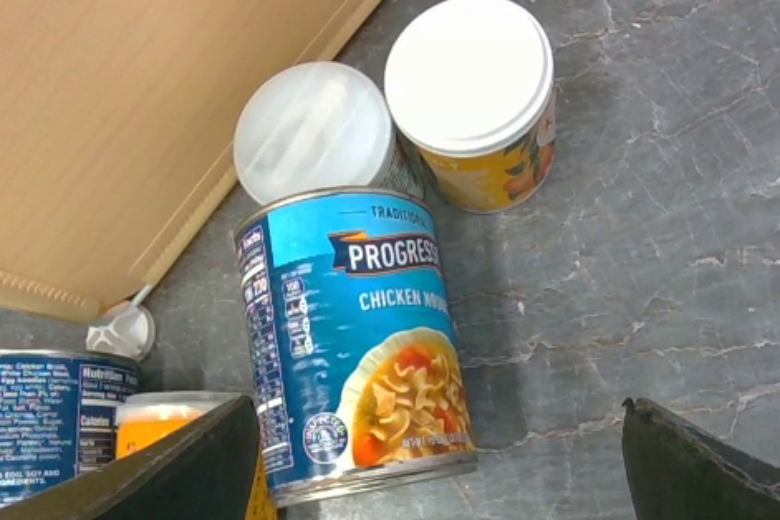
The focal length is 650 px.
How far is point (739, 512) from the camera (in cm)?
9.2
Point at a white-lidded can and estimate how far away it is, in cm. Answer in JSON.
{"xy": [315, 130], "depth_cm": 26.0}
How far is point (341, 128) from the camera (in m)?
0.258
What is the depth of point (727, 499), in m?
0.095
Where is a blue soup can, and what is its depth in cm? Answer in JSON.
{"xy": [358, 383], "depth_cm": 22.5}
